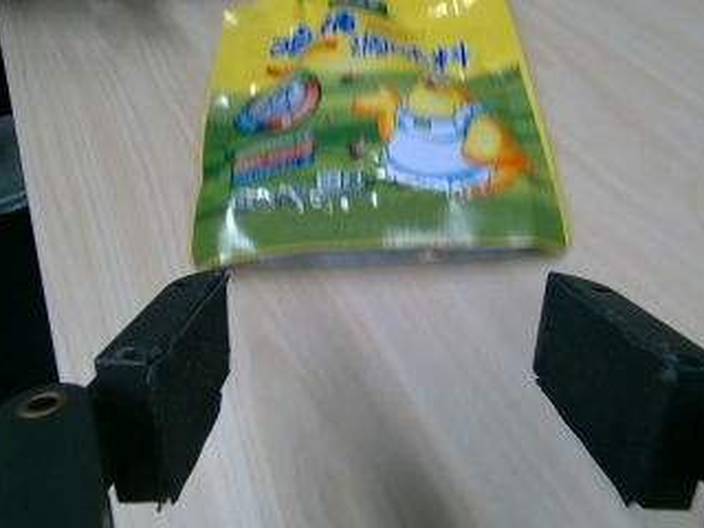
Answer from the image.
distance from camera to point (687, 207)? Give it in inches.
7.4 inches

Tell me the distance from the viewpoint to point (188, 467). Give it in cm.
7.7 centimetres

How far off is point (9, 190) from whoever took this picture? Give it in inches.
45.6 inches

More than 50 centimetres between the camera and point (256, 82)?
nope

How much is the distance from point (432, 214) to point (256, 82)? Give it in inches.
4.6 inches

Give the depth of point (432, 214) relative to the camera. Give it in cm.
17.6 centimetres

